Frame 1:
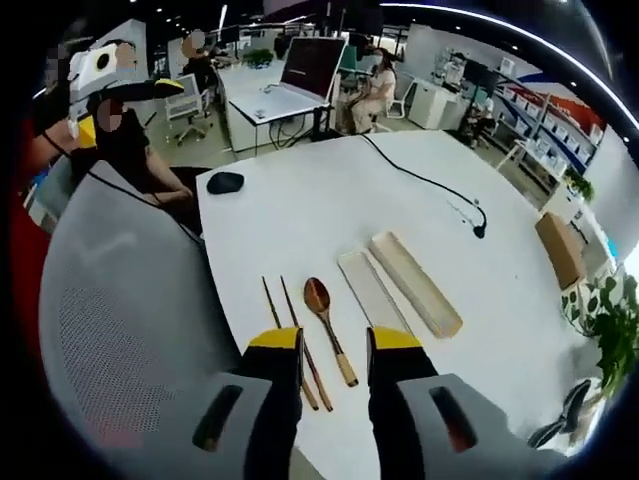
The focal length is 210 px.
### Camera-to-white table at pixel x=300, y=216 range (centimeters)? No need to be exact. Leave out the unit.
44

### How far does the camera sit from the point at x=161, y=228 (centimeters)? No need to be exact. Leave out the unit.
29

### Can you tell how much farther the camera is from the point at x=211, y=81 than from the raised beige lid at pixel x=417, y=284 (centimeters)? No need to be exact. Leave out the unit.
222

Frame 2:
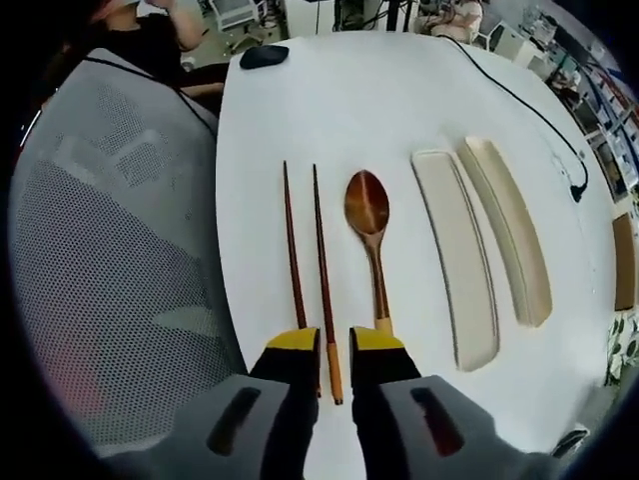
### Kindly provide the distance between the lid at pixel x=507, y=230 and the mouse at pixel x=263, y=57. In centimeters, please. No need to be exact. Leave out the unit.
46

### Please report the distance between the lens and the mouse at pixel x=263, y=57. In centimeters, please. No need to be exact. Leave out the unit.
27

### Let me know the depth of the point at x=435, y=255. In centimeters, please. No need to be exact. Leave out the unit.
18

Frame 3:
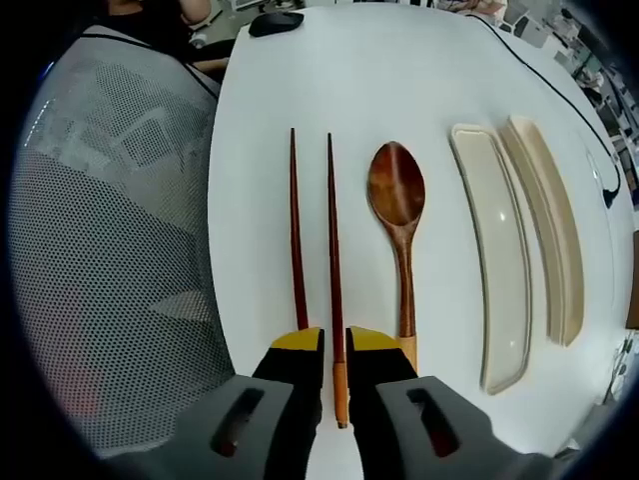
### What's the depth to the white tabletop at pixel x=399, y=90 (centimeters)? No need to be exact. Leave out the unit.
17

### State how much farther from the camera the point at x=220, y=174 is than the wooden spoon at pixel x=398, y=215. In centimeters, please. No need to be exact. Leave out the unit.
3

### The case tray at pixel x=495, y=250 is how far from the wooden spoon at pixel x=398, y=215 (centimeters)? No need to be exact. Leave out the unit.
9

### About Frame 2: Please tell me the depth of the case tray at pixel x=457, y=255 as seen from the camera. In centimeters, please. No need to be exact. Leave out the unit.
18

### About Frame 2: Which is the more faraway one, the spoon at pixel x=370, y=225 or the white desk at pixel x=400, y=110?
white desk

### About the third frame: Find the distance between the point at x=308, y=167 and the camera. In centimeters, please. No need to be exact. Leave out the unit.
16

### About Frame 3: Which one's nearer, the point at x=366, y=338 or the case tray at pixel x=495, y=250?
point at x=366, y=338

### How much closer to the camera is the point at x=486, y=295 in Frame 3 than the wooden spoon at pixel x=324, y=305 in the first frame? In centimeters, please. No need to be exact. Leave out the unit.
19

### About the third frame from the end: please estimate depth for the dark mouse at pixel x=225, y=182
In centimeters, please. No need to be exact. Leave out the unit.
46

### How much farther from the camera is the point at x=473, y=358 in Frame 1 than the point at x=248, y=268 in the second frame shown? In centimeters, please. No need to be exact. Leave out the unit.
9

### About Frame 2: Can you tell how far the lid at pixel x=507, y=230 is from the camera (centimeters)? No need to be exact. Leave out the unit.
17

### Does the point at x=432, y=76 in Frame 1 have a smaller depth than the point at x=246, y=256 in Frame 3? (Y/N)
N

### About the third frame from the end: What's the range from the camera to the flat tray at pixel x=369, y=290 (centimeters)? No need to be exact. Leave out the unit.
34

